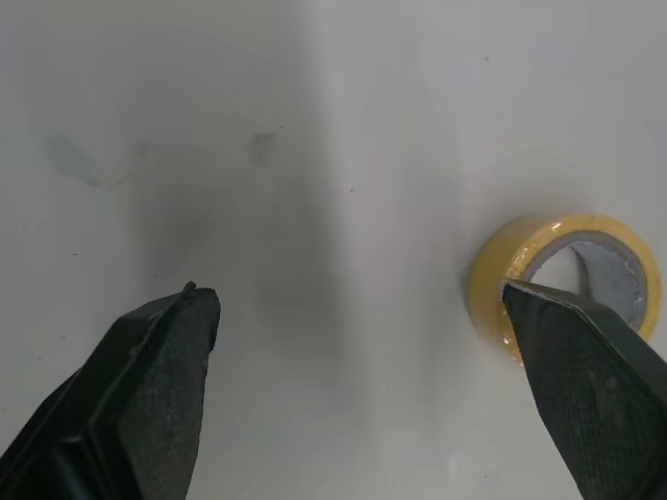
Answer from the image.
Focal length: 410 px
lens-to-spot at [34, 204] distance - 9.9 centimetres.
the spot at [145, 404] depth (from camera) - 6.0 centimetres.
depth at the spot at [560, 266] - 11.9 centimetres.
closest between the spot at [273, 302] and the spot at [572, 438] - The spot at [572, 438].
